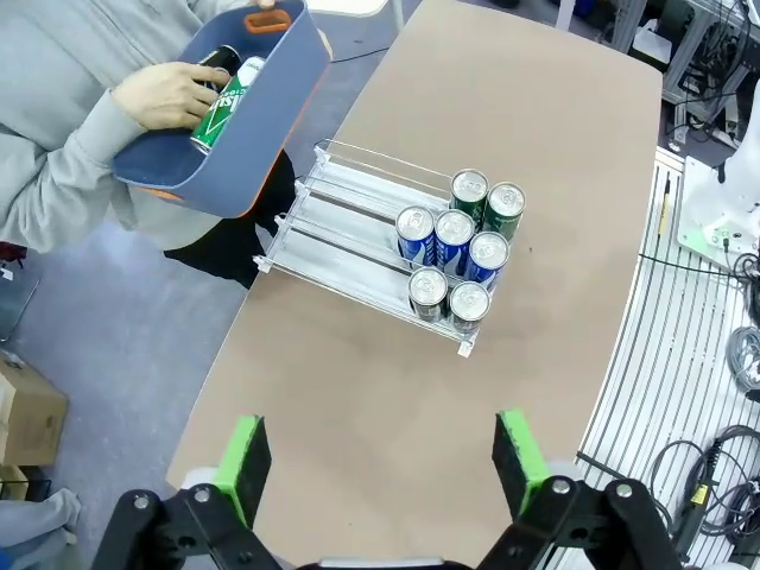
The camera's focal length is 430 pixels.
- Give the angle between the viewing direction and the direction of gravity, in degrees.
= 17
